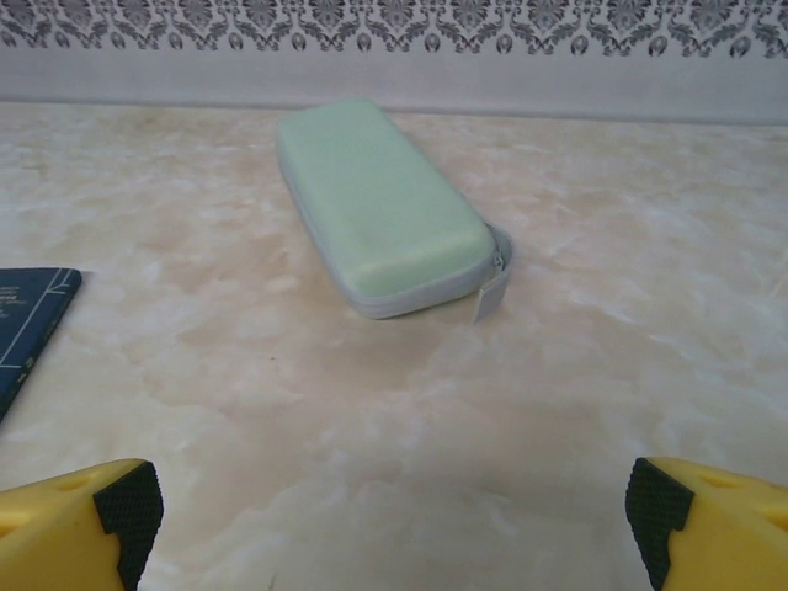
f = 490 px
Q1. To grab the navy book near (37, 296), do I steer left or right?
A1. Left

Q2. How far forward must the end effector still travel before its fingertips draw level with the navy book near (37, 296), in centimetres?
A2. 16.3 centimetres

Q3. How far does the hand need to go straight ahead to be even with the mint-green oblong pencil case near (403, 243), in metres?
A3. 0.140 metres

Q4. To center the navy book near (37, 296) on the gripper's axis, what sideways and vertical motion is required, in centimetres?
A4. Left by 19.0 centimetres / down by 3.6 centimetres

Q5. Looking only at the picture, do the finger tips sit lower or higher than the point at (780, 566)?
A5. Higher

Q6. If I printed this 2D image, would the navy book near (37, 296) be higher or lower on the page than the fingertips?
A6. Higher

